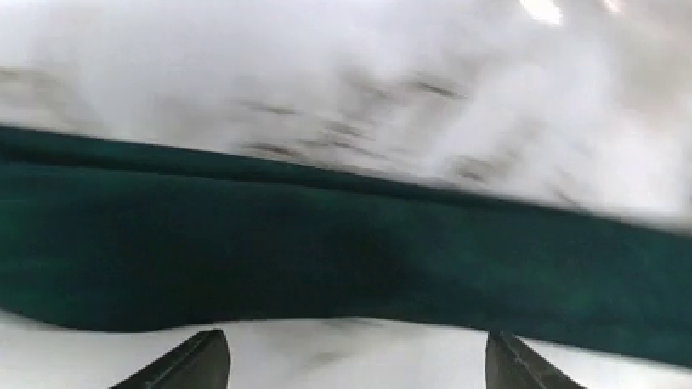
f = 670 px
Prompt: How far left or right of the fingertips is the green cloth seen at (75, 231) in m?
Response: 0.062 m to the left, roughly.

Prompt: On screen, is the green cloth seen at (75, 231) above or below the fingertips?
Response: The green cloth seen at (75, 231) appears above the fingertips in the frame.

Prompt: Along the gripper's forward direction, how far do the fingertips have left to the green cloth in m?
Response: About 0.020 m, forward only.

